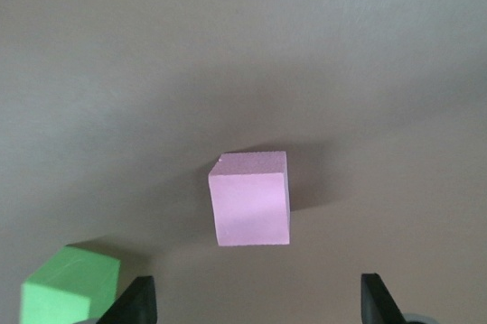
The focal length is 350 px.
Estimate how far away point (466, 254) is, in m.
0.351
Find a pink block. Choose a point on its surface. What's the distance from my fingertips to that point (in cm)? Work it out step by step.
Where the fingertips would meet: at (259, 279), depth ≈ 16.4 cm
Pink block: at (248, 181), depth ≈ 27.0 cm
Ahead = object depth - fingertip depth = 27.0 - 16.4 = 10.6 cm
Right of the fingertips ≈ -1.5 cm
Down from the fingertips ≈ -3.7 cm
Total distance = sqrt(ahead^2 + right^2 + down^2) = sqrt(10.6^2 + (-1.5)^2 + (-3.7)^2) = 11.3 cm
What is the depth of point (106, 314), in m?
0.116
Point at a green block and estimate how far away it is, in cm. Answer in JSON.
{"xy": [72, 290], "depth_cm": 31.2}
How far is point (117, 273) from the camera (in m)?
0.370
